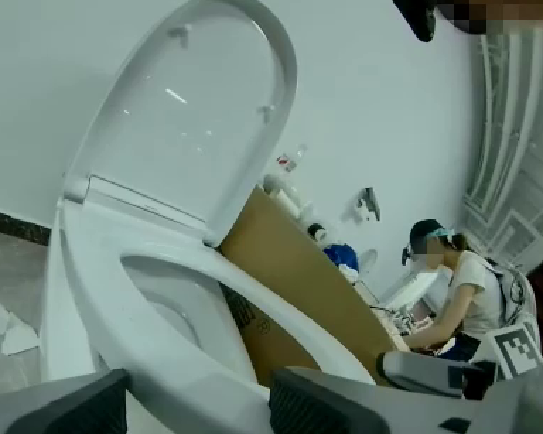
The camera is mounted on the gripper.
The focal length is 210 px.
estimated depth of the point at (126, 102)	31.5 centimetres
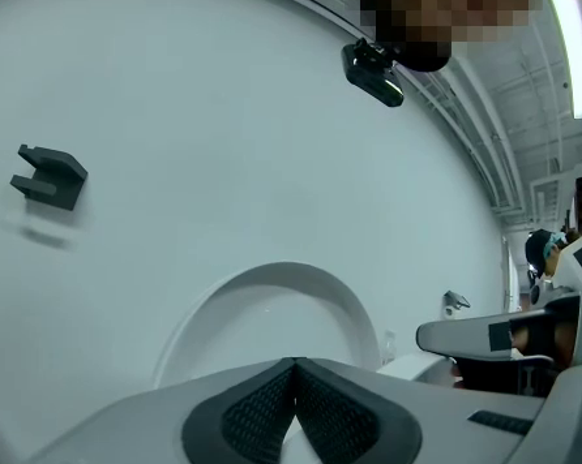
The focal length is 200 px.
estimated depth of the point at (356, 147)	78.3 centimetres
